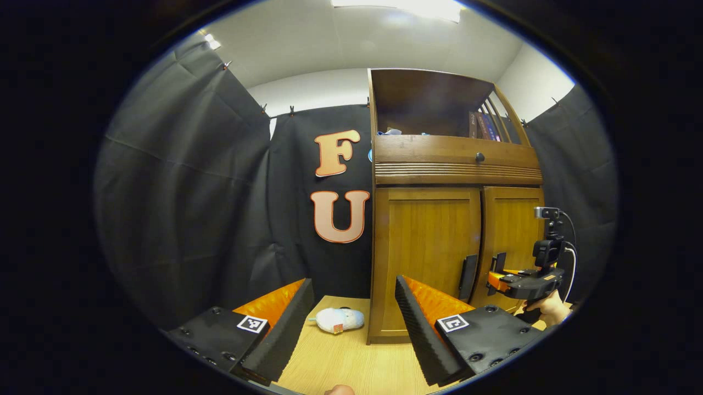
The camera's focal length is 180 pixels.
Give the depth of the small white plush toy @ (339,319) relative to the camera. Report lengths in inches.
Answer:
20.4 in
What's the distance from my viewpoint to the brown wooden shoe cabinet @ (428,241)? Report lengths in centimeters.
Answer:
39.1 cm
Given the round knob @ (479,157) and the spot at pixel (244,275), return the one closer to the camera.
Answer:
The round knob @ (479,157)
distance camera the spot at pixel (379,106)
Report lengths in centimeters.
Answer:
80.6 cm
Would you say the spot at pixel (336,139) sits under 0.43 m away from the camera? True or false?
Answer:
False
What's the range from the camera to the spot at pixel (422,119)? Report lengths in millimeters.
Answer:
812 mm
